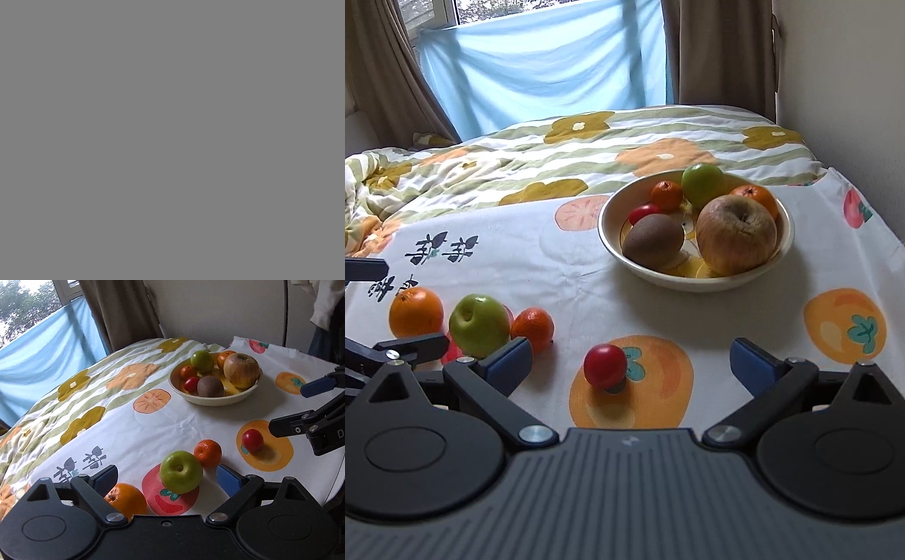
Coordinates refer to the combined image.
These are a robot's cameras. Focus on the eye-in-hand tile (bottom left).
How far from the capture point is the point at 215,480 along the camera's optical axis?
0.710 feet

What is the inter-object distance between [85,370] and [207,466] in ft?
3.826

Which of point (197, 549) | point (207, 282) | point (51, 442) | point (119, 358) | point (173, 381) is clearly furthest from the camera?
point (119, 358)

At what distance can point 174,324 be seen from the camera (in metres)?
1.302

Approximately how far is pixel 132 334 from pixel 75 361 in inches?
22.45

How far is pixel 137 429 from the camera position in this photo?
1.057ft

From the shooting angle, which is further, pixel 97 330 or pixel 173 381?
pixel 97 330

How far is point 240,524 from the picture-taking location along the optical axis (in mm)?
54

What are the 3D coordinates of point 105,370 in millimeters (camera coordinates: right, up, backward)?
(-427, 325, -1040)

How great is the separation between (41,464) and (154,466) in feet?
0.930

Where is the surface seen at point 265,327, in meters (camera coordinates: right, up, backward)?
(0.505, 0.503, -0.750)

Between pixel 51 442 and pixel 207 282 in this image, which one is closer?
pixel 51 442

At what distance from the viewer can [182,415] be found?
1.056 feet

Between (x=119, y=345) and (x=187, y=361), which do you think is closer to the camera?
(x=187, y=361)

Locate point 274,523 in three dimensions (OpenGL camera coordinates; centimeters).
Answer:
(4.0, -3.9, -5.1)

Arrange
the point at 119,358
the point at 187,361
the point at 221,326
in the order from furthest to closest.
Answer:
the point at 119,358
the point at 221,326
the point at 187,361

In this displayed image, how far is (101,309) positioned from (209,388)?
1340mm

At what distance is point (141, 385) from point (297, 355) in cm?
66.2

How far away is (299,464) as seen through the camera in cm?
19.6

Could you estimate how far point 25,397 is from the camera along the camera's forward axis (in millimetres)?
1129

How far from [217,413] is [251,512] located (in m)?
0.256

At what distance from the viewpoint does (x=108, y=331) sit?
1277mm

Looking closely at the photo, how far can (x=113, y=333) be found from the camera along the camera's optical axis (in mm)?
1302
